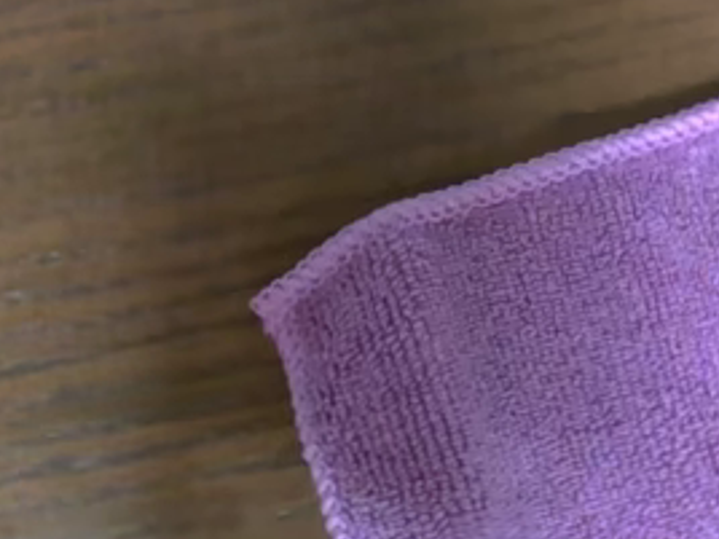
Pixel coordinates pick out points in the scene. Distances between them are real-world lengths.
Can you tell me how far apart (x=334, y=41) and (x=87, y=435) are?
0.08 meters

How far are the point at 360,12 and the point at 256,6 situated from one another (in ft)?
0.06

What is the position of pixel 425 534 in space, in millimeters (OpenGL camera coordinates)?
(11, -44, -143)

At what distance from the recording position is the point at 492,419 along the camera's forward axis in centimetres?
14.6

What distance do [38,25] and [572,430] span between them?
114 millimetres

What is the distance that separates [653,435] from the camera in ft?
0.48

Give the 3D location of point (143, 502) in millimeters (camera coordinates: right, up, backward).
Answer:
(-35, -38, -143)

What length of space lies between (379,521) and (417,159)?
2.44 inches

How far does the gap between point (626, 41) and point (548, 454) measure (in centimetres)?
7.6

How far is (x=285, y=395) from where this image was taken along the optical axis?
146 millimetres

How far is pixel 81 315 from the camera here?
5.76 inches

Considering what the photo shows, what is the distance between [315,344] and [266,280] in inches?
0.54

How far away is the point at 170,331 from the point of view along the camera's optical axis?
14.7cm

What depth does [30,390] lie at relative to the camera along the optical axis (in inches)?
5.68

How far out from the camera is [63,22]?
6.00 inches

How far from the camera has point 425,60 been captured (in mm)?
155

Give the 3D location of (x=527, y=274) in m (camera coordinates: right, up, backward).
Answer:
(0.029, -0.001, -0.150)

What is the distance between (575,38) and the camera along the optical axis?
6.17 inches
